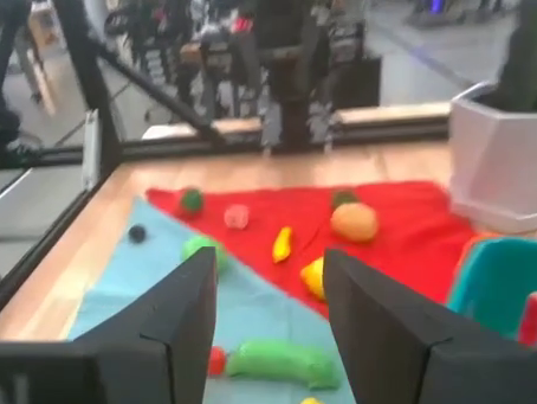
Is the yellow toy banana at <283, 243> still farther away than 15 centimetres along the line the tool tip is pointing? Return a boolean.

True

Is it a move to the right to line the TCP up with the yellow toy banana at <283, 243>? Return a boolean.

True

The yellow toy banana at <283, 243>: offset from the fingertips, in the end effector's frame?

Right: 4.6 centimetres, down: 14.0 centimetres, forward: 32.4 centimetres

